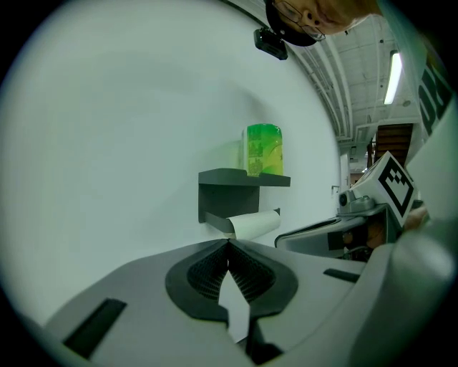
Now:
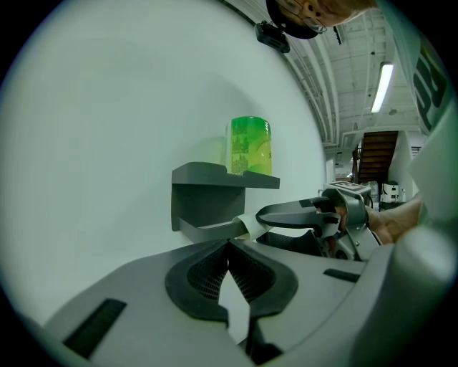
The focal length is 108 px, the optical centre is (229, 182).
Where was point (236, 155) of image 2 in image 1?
[252, 159]
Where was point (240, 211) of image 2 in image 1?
[255, 206]
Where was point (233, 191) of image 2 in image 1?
[249, 189]
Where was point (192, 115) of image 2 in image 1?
[211, 122]
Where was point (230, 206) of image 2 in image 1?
[247, 200]
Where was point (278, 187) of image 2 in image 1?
[288, 185]
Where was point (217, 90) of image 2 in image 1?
[232, 97]
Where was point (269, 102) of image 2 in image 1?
[280, 102]
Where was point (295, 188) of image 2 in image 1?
[307, 185]
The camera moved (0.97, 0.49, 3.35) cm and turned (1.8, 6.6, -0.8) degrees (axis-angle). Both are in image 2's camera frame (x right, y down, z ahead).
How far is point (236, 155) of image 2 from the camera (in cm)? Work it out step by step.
In image 1: (252, 159)
Lens distortion: small
Without the rotation = (252, 159) rotated by (-1.8, -6.6, 0.8) degrees = (239, 163)
Disparity in y = 163 - 155 = 8 px, too small to triangulate
Depth ≈ 16.6 cm
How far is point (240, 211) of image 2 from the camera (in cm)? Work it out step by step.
In image 1: (255, 206)
Lens distortion: small
Without the rotation = (255, 206) rotated by (-1.8, -6.6, 0.8) degrees = (242, 209)
Disparity in x = 242 - 240 = 2 px, too small to triangulate
Depth ≈ 25.6 cm
